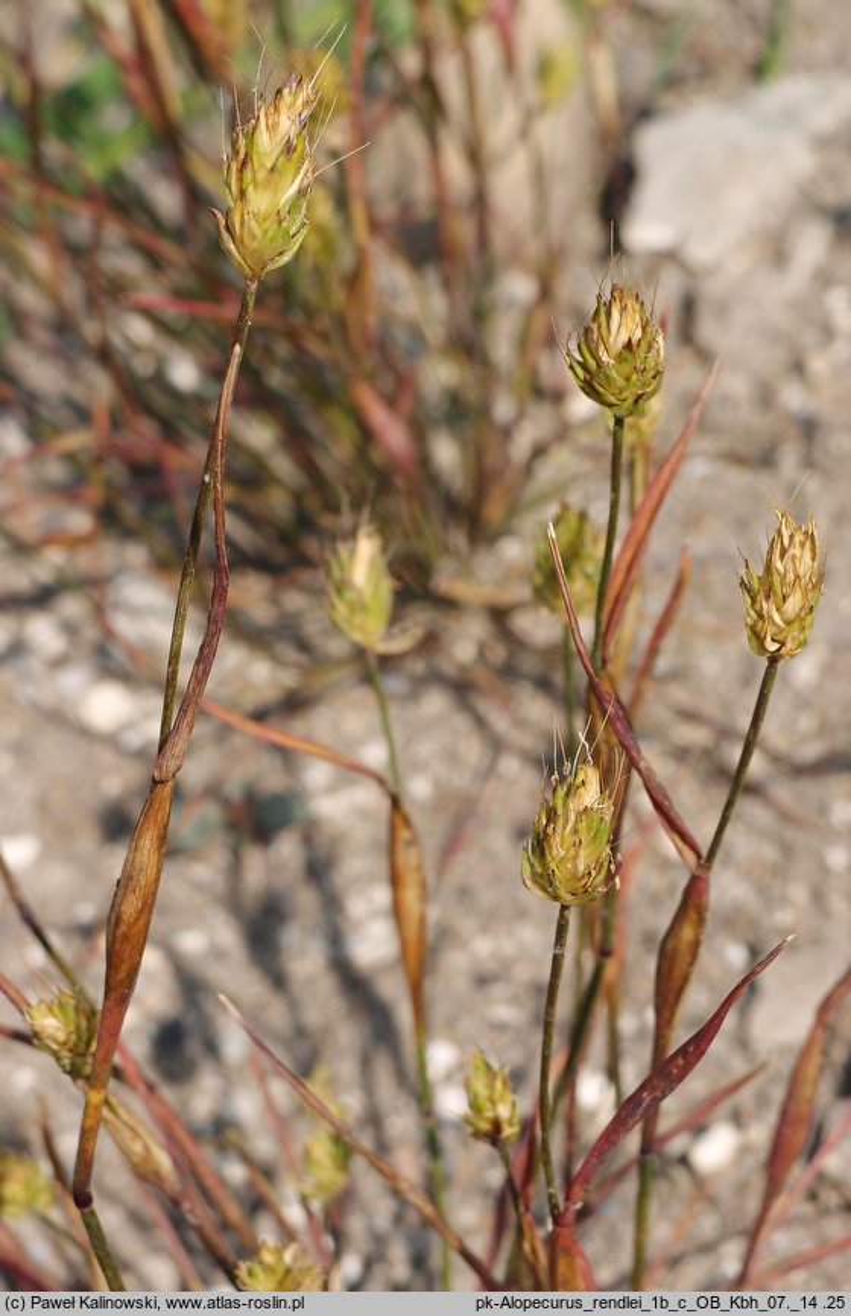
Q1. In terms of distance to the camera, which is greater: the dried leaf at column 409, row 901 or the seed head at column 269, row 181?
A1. The dried leaf, by depth.

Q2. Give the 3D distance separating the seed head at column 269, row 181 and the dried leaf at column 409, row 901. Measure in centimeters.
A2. I get 8.3 cm.

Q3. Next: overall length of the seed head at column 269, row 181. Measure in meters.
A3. 0.015 m end to end.

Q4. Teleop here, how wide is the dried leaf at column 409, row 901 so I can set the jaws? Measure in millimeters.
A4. Maybe 3 mm.

